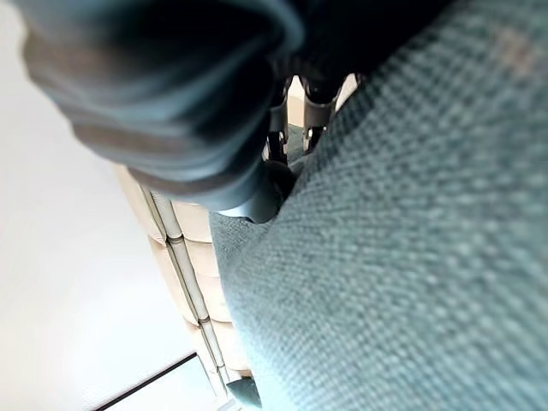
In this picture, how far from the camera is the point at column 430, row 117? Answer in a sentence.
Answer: The distance between the lens and the point at column 430, row 117 is 0.063 m.
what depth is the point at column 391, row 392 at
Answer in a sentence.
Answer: From where the picture was taken, the point at column 391, row 392 is about 0.084 m away.
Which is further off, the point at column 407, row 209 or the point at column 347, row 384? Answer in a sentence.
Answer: Of the point at column 407, row 209 and the point at column 347, row 384, the one with the larger depth is the point at column 347, row 384.
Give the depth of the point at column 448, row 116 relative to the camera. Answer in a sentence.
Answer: The point at column 448, row 116 lies at roughly 0.060 m from the camera.
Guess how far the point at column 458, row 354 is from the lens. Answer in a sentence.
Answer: From the lens, the point at column 458, row 354 is about 0.064 m away.
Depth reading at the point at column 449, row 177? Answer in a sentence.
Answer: The range from the camera to the point at column 449, row 177 is 0.062 m.
